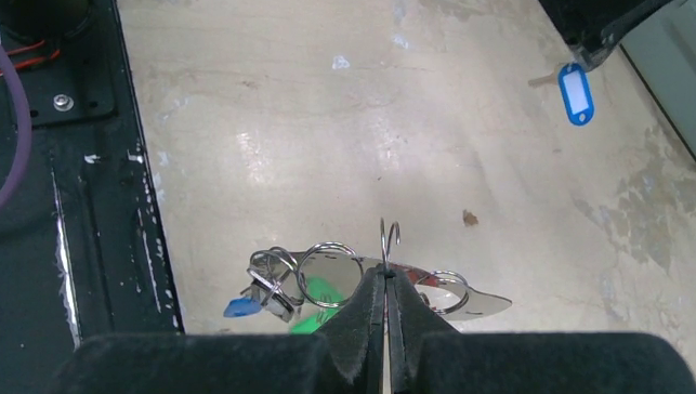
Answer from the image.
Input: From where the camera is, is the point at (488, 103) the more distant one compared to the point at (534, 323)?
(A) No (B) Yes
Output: (B)
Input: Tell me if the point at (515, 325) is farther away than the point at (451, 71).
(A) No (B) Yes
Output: (A)
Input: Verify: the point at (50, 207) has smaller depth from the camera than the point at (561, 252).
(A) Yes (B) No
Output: (A)
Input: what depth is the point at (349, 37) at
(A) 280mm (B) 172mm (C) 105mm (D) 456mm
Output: (D)
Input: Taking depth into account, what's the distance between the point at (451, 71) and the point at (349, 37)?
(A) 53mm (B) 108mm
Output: (B)
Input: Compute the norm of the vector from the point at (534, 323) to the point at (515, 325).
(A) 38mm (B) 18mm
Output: (B)
